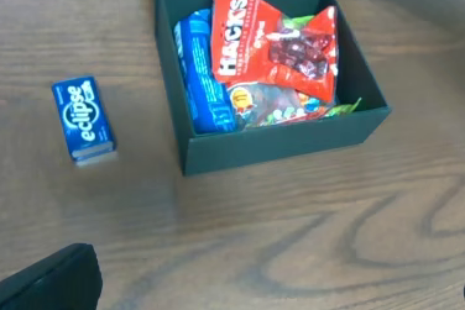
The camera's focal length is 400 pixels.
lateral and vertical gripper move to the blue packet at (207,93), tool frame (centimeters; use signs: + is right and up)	[-7.1, -7.3]
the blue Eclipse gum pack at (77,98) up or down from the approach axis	down
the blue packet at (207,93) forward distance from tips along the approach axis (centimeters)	29.7
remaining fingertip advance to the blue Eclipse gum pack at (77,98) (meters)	0.282
